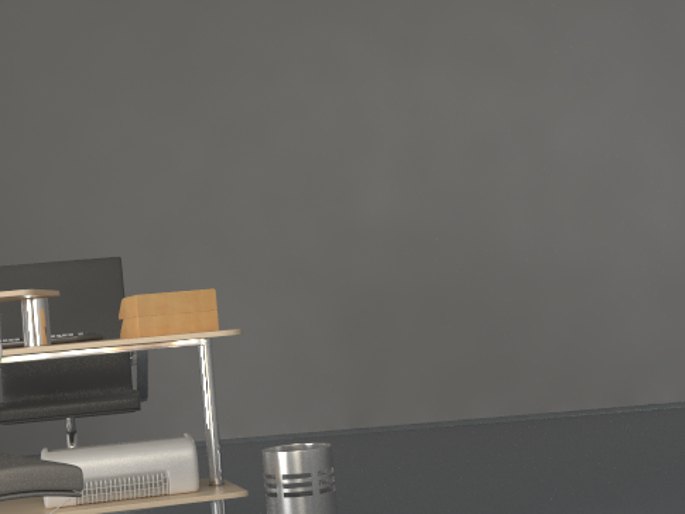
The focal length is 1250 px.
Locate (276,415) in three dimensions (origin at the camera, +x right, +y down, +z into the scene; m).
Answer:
(-0.42, 0.99, 7.89)

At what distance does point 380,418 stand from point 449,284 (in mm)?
939

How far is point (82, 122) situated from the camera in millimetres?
7989

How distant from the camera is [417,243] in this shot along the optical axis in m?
7.91

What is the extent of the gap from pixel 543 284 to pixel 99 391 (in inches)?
152

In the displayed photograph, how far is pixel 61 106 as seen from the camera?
8003mm

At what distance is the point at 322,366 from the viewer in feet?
25.9

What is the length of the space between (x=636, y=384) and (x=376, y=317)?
163 centimetres

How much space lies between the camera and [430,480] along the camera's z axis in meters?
5.48

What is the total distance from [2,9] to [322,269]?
2711mm

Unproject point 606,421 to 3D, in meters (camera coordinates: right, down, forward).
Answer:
(1.50, 0.94, 7.34)

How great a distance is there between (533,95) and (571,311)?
137 centimetres

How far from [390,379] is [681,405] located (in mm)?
1760

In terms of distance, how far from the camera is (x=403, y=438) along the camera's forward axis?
288 inches

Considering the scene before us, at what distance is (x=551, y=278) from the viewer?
25.9 feet

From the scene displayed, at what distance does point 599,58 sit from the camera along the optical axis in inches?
313

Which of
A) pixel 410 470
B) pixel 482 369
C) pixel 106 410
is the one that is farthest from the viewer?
pixel 482 369

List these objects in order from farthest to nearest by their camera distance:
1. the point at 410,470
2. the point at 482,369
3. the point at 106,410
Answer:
1. the point at 482,369
2. the point at 410,470
3. the point at 106,410

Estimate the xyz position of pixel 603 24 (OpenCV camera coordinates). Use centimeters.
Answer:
(164, -146, 794)

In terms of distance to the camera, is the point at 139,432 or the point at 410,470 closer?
the point at 410,470

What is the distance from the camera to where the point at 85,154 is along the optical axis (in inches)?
314

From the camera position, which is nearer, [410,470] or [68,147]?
[410,470]
